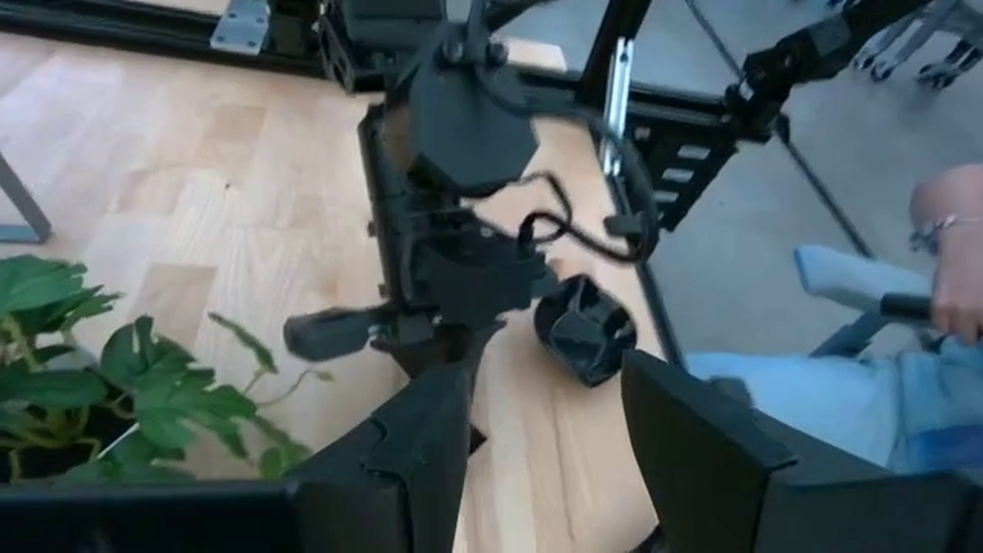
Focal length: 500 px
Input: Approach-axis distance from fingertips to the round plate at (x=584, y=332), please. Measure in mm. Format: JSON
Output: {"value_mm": 261}
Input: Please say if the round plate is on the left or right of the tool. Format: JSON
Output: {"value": "right"}
